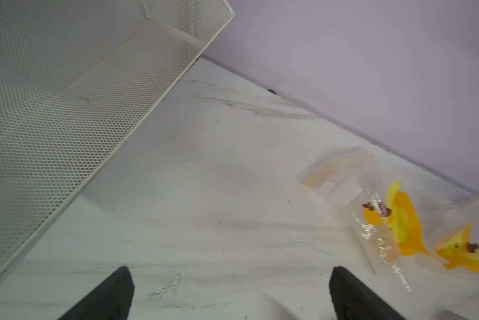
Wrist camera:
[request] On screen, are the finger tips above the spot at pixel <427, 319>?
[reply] Yes.
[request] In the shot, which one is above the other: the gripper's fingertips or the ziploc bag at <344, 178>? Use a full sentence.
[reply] In the shot, the ziploc bag at <344, 178> is above the gripper's fingertips.
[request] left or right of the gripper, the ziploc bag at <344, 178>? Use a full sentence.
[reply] To reach the ziploc bag at <344, 178>, the hand has to go right.
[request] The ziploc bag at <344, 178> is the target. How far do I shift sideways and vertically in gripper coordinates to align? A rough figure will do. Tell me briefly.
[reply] It's 18 centimeters right and 8 centimeters down.
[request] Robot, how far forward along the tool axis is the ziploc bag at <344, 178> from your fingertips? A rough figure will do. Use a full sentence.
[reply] Only counting the approach direction, the ziploc bag at <344, 178> is forward of the fingertip plane by 22 centimeters.
